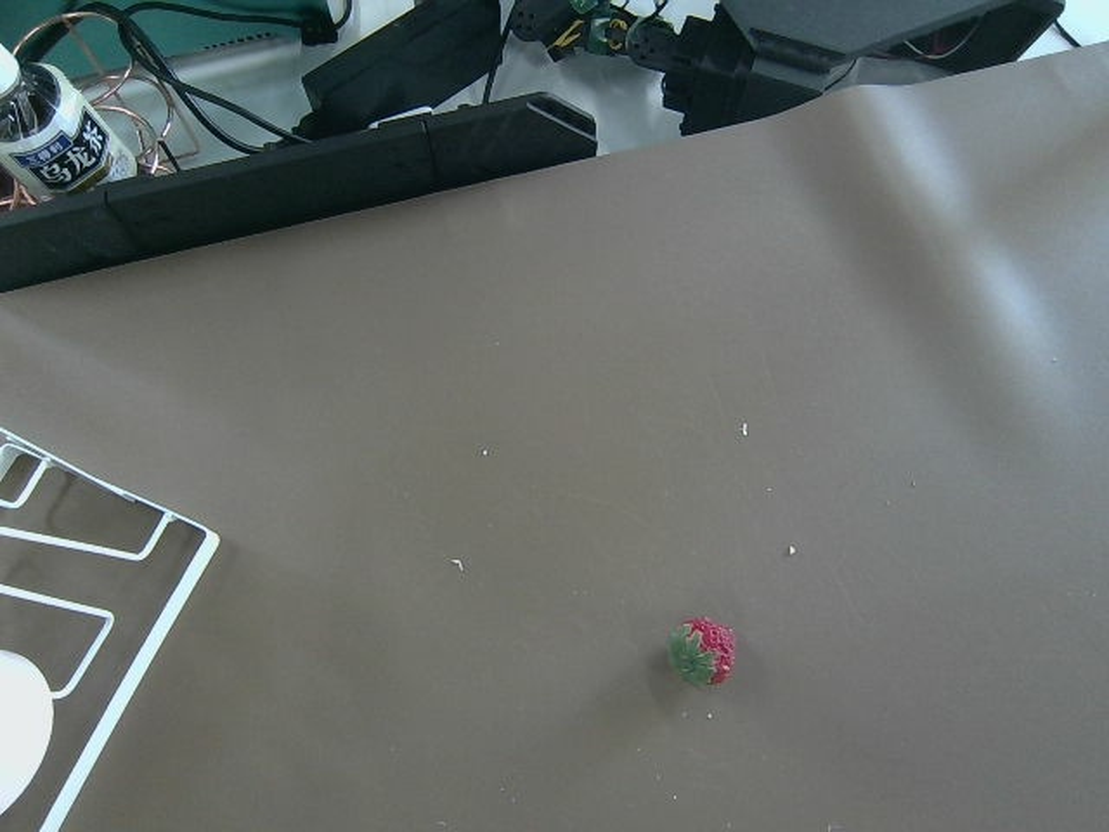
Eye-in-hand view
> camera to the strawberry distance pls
38.4 centimeters
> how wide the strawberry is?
3.0 centimeters
